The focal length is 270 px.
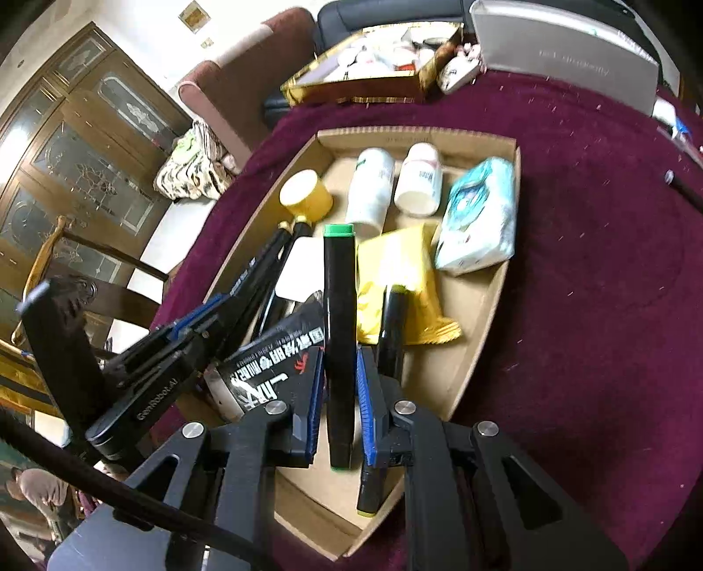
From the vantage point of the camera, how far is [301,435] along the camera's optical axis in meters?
0.072

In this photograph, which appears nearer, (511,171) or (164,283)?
(511,171)

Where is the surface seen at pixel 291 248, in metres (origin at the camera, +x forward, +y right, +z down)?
(0.220, -0.039, -0.033)

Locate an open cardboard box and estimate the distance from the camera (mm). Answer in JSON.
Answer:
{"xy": [496, 281], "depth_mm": 132}

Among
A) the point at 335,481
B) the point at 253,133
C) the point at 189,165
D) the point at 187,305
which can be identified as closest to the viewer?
the point at 335,481

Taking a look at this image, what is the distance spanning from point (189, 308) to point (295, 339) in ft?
0.643

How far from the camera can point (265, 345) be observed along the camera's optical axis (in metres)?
0.155

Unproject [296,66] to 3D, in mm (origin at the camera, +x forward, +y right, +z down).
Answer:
(1113, -232, -1233)

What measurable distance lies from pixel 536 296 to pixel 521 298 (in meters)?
0.011

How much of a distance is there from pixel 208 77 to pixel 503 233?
128.8 centimetres

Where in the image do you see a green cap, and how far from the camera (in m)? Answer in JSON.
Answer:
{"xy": [339, 230], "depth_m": 0.132}

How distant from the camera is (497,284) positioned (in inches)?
5.02

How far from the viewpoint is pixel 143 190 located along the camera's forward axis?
2.201m

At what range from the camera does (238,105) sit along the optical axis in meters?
0.997

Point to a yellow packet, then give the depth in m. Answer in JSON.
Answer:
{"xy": [395, 272], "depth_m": 0.160}

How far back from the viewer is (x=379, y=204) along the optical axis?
7.45 inches

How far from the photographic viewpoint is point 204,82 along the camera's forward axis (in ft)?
2.624

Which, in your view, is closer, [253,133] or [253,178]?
[253,178]

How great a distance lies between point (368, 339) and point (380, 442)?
9.7cm

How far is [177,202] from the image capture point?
2328 mm
